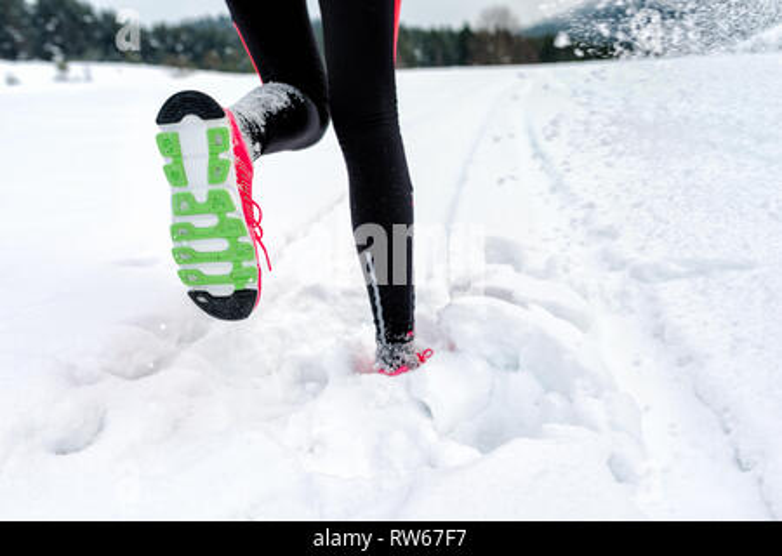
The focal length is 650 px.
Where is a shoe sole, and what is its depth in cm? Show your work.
Location: (207, 207)
Edges: (185, 91), (230, 318)
Apparent span = sqrt((230 - 185)^2 + (318 - 91)^2) = 231 px
Physical span: about 26.0 cm
Depth = focal length * physical span / apparent span = 650 * 26.0 / 231 = 73.2 cm
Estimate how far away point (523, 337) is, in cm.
78.9
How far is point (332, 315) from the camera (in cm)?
92.9
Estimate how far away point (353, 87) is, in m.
0.70
